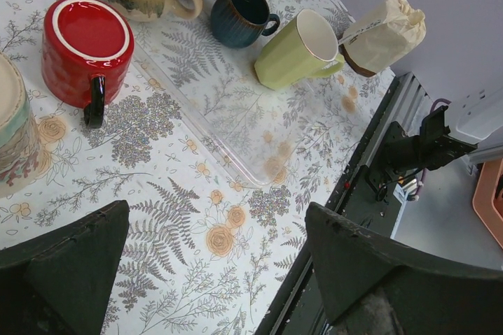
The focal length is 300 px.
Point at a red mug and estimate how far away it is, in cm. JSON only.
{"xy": [87, 36], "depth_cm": 28.6}
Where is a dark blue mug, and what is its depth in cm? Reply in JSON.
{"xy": [231, 16], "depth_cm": 43.0}
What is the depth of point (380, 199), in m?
0.57
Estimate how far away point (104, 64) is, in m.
0.29
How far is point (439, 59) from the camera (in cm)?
73.3
